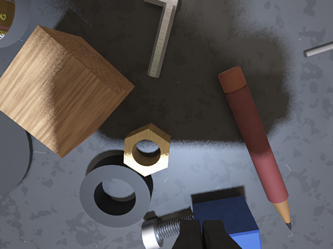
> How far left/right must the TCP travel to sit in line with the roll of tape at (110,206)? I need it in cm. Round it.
6 cm left or so.
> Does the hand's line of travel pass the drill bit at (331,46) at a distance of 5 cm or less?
Nope.
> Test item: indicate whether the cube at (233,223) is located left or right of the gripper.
Confirmed: right.
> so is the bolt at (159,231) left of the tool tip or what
Yep.
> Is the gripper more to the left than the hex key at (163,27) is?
Nope.
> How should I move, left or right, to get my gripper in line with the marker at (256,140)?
That's right.
